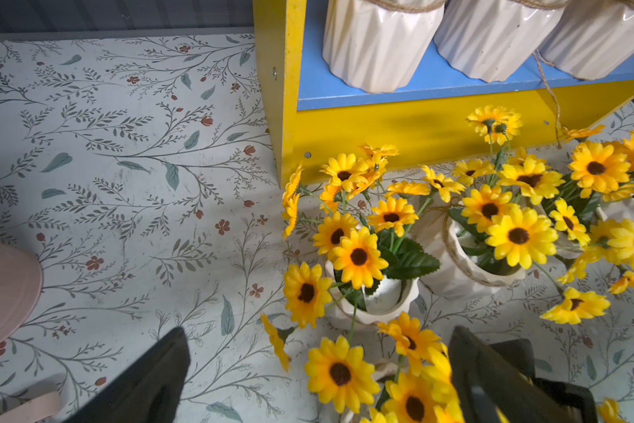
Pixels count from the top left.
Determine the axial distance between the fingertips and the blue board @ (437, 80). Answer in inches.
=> approx. 8.3 inches
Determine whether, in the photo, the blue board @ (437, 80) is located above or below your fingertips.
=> above
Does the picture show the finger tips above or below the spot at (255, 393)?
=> above
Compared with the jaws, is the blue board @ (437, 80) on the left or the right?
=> right
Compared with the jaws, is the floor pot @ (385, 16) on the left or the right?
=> right
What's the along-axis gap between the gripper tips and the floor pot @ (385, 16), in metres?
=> approx. 0.149 metres
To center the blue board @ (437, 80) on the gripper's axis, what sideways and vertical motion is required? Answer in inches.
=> right: 4.6 inches, up: 2.3 inches
